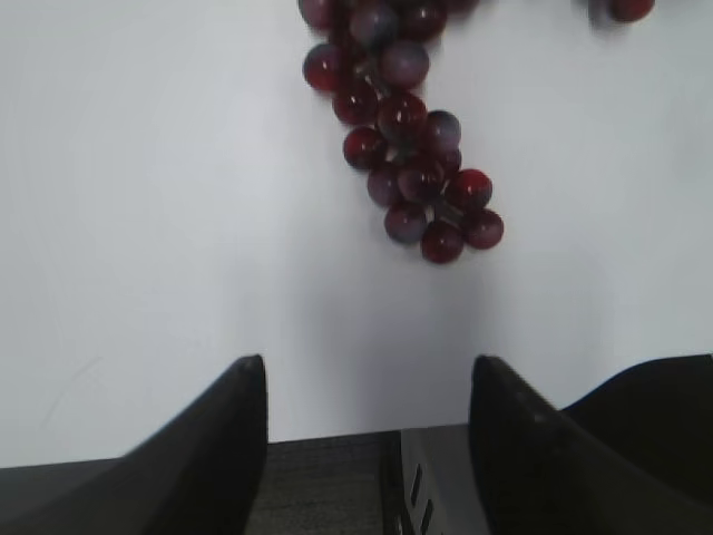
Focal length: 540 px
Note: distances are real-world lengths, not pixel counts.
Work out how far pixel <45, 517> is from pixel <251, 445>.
4.4 cm
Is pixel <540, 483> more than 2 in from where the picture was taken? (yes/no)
Yes
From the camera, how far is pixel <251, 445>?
10.5 cm
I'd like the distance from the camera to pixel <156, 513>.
6.5 cm
